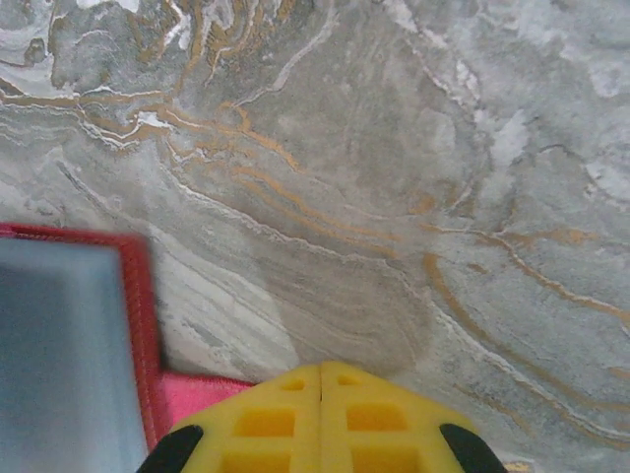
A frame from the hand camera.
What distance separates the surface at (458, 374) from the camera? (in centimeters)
That's 8.3 cm.
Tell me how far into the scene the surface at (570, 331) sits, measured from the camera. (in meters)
Close to 0.073 m.
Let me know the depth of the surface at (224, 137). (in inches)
The camera is 3.7 in from the surface at (224, 137).
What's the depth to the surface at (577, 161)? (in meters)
That's 0.068 m.
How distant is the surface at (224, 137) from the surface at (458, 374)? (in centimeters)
~7.6 cm
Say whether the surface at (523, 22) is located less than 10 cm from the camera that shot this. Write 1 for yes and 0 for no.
1
